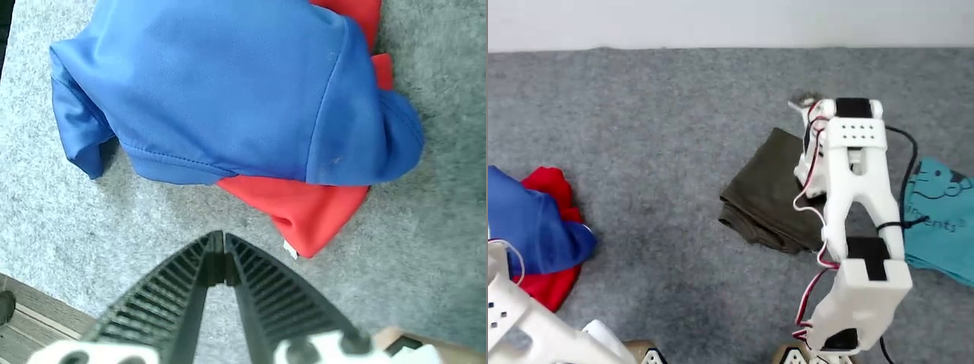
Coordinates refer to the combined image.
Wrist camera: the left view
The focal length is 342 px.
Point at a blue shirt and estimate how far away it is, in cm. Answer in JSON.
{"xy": [228, 91], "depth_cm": 20.5}
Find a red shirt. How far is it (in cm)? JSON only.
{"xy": [322, 213], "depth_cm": 24.2}
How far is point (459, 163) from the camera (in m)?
0.23
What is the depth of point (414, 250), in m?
0.24
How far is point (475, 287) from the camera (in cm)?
22.9
